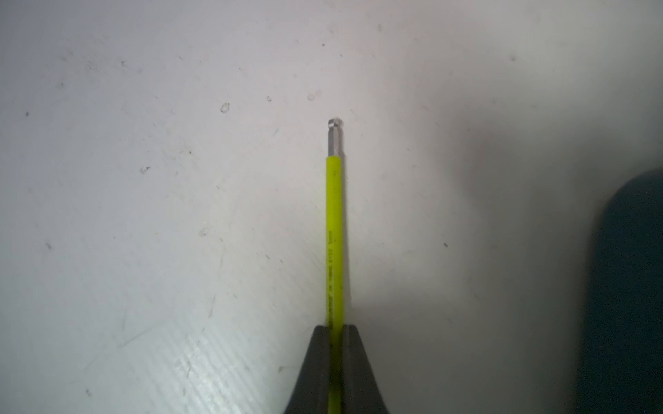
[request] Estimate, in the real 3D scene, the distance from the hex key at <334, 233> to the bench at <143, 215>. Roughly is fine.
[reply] 8 cm
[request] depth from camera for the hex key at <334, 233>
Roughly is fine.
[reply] 9 cm
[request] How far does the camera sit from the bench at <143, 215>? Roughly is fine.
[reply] 9 cm
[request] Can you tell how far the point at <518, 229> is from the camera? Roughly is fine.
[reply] 9 cm
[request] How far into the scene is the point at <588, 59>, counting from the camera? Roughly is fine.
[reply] 11 cm
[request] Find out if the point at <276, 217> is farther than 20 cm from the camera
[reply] no
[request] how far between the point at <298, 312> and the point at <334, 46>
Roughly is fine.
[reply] 11 cm
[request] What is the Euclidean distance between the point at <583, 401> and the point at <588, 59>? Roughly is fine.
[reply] 13 cm
